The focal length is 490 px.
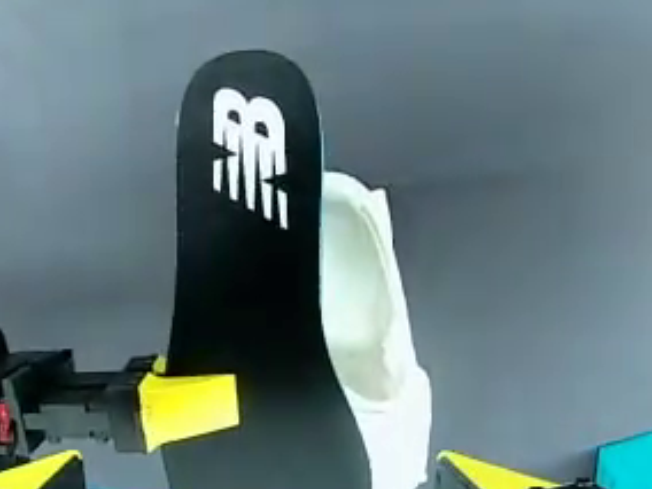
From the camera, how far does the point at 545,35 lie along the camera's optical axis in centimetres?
42.0

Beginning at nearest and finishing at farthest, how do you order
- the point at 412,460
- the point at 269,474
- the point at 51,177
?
1. the point at 269,474
2. the point at 412,460
3. the point at 51,177

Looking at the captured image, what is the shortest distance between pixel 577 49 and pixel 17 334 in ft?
2.226

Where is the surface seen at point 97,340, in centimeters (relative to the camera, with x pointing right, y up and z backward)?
(-23.5, -9.9, -45.7)

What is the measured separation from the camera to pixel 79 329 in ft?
1.503

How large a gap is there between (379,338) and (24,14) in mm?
542

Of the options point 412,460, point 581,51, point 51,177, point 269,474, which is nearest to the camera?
point 269,474

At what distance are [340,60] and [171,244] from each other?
23.9 cm

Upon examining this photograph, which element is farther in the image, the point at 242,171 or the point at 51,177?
the point at 51,177

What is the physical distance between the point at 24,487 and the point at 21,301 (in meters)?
0.482

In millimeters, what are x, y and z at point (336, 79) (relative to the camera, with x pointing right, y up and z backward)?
(12, 154, -436)

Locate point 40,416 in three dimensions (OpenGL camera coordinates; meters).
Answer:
(-0.109, -0.066, -0.155)

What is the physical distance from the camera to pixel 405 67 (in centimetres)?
43.1

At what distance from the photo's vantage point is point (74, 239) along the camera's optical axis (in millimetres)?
457

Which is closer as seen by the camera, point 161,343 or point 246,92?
point 246,92

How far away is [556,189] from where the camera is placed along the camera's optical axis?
423mm

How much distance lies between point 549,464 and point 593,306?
0.545ft

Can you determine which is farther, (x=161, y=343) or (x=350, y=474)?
(x=161, y=343)

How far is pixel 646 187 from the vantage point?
41.6 centimetres

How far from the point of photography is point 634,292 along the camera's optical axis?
419 millimetres

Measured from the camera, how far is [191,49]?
0.444 meters

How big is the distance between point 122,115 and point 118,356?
249mm

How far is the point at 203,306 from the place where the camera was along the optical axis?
0.607ft
